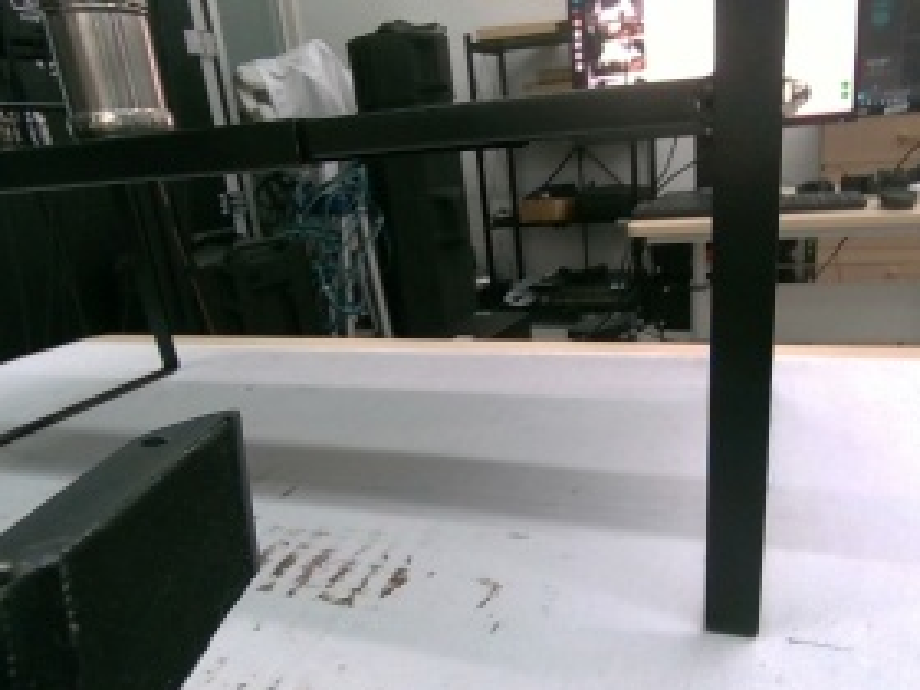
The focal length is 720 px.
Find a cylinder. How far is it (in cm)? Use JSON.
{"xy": [129, 87], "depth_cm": 30.2}
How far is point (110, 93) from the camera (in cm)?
29.9
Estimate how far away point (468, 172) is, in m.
3.193
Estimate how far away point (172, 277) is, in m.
1.396
